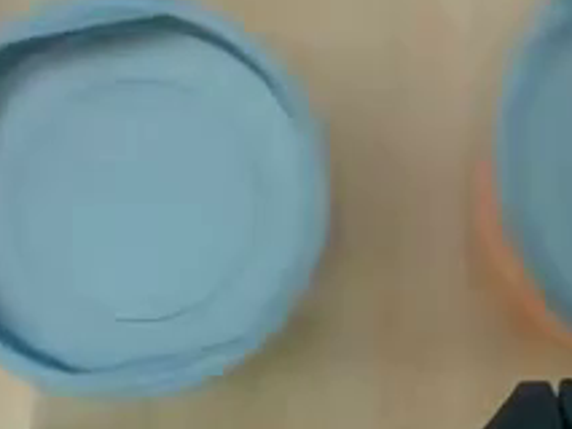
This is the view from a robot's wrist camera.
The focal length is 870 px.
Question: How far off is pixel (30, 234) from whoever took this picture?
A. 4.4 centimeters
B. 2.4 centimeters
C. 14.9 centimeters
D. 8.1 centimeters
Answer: C

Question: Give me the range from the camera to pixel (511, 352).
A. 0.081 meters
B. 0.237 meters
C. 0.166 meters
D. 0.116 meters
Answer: C

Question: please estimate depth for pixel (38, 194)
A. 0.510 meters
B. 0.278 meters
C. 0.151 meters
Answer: C

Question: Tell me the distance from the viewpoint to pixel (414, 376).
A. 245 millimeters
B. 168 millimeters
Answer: B

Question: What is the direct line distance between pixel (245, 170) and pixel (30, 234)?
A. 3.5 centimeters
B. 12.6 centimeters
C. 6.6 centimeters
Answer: A

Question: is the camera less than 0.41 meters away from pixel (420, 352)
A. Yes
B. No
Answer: A

